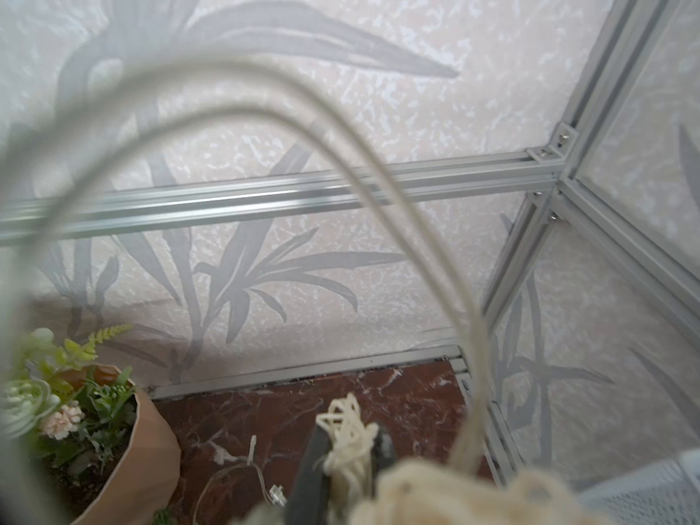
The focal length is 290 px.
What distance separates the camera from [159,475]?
0.40m

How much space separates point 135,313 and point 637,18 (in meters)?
0.66

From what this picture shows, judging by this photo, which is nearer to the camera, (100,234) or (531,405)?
(100,234)

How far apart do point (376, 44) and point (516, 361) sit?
0.50m

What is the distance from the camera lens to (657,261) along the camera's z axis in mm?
261

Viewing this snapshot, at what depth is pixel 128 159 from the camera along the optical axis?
11.81 inches

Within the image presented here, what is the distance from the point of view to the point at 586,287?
35.8 centimetres

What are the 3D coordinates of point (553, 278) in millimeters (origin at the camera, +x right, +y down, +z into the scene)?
(278, 21, 406)

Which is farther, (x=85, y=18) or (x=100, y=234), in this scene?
(x=100, y=234)

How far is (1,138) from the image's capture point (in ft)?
0.89

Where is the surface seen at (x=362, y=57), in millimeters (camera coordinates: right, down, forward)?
(11, -173, 268)

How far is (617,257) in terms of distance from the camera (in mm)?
293

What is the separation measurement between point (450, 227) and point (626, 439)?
11.67 inches

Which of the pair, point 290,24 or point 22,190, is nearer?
point 290,24

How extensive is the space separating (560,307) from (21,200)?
652mm

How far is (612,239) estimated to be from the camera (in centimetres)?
30.1

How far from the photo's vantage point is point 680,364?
27.1 cm

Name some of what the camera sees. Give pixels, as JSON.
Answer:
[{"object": "string lights", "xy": [349, 445]}]
